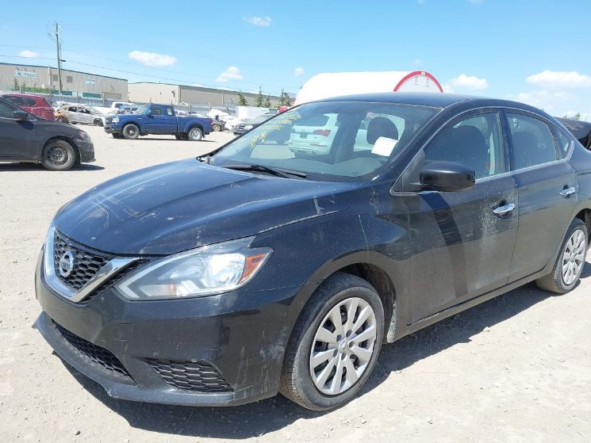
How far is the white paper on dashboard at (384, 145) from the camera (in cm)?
336.7
